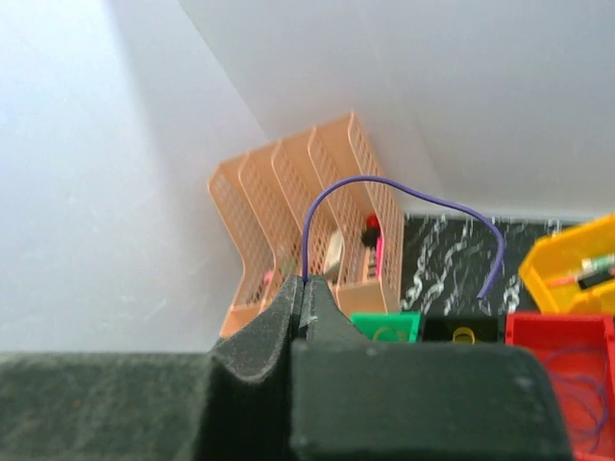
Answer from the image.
[request] From this vantage point, how far off is pixel (389,194)? A rough figure will do.
[reply] 34 in
[request] From this vantage point, how far off is pixel (331,331)? A rough figure will do.
[reply] 4 in
[request] From this vantage point, how far off is pixel (17,341)? A rough figure will do.
[reply] 28 in
[request] From this vantage point, how far off is pixel (149,154)? A rough figure will do.
[reply] 33 in
[request] From this vantage point, how far off is pixel (505,25)? A rough figure will do.
[reply] 22 in
[request] From this vantage point, how far off is pixel (371,193)? A rough figure will do.
[reply] 31 in
[request] What is the distance between pixel (17,341) and pixel (371,193), measured point to point? A rough figure will do.
[reply] 26 in
